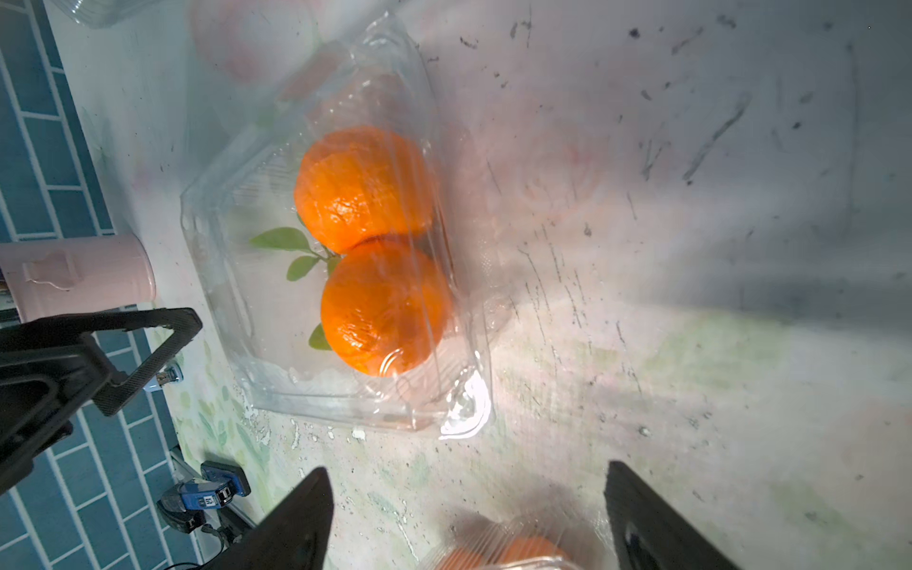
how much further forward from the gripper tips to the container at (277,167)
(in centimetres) The container at (277,167): 19.9 centimetres.
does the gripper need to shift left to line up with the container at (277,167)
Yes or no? Yes
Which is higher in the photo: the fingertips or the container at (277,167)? The container at (277,167) is higher in the photo.
